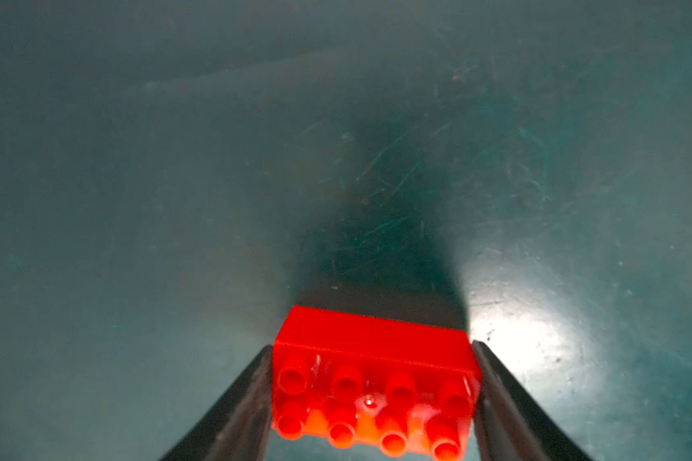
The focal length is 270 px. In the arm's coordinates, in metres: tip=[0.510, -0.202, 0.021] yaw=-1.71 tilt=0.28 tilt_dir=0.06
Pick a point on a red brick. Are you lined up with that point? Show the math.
Red brick: at (375, 378)
Going straight down, the gripper lands at: (372, 365)
Error right in the picture ≈ 0.001 m
Error up in the picture ≈ 0.007 m (measured in the arm's xy plane; from this camera angle, the point appears below the landing spot)
Picture right, in the arm's axes = (cos(yaw), sin(yaw)) = (cos(-1.71), sin(-1.71)) = (-0.139, -0.990)
Picture up, in the arm's axes = (-sin(yaw), cos(yaw)) = (0.990, -0.139)
Move = error right × picture right + error up × picture up = 0.001 × (-0.139, -0.990) + 0.007 × (0.990, -0.139) = (0.007, -0.002) m
Target = tip + move = (0.510, -0.202) + (0.007, -0.002) = (0.517, -0.204) m
Distance to move = √(0.007² + (-0.002)²) = 0.007 m
Lined up (within 0.02 m)? 0.007 < 0.02, so yes
